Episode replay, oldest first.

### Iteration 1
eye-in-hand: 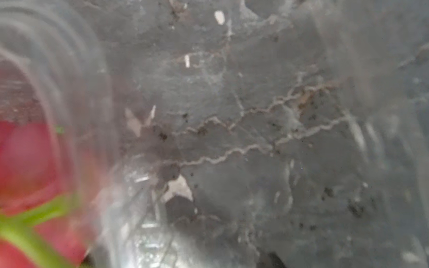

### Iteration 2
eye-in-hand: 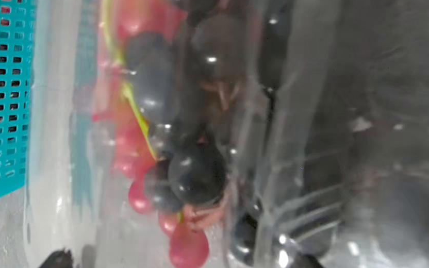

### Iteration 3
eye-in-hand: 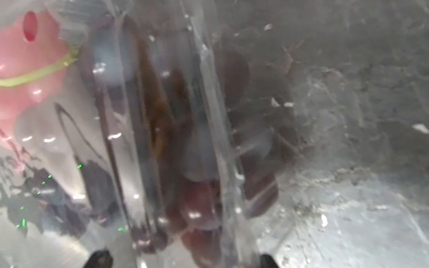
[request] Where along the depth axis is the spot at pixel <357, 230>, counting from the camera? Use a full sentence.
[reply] In this image, the depth of the spot at pixel <357, 230> is roughly 5.1 inches.
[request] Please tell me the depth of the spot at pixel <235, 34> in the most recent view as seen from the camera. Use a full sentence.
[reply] The spot at pixel <235, 34> in the most recent view is at a depth of 5.6 inches.
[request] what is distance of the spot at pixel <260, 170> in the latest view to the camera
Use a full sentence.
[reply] The distance between the camera and the spot at pixel <260, 170> in the latest view comes out to 5.8 inches.
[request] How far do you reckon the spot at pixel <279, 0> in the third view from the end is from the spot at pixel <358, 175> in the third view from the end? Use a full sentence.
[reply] The spot at pixel <279, 0> in the third view from the end and the spot at pixel <358, 175> in the third view from the end are 1.9 inches apart.
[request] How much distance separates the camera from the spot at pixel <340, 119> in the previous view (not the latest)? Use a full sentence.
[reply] By my estimate, the spot at pixel <340, 119> in the previous view (not the latest) is 4.9 inches from the camera.
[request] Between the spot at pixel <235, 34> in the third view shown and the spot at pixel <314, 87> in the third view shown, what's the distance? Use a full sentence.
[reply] Measured in 3D, the distance from the spot at pixel <235, 34> in the third view shown to the spot at pixel <314, 87> in the third view shown is 1.5 inches.
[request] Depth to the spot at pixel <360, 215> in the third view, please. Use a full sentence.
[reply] The distance between the camera and the spot at pixel <360, 215> in the third view comes out to 5.0 inches.
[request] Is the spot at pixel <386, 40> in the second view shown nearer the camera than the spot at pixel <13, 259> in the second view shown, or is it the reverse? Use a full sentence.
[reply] Between the spot at pixel <386, 40> in the second view shown and the spot at pixel <13, 259> in the second view shown, the one that comes first in depth is the spot at pixel <386, 40> in the second view shown.
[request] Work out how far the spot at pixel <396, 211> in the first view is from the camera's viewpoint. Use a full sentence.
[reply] Along the camera's viewing axis, the spot at pixel <396, 211> in the first view is 3.9 inches out.
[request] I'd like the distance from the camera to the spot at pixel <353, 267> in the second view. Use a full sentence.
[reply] The spot at pixel <353, 267> in the second view sits 5.1 inches from the camera.
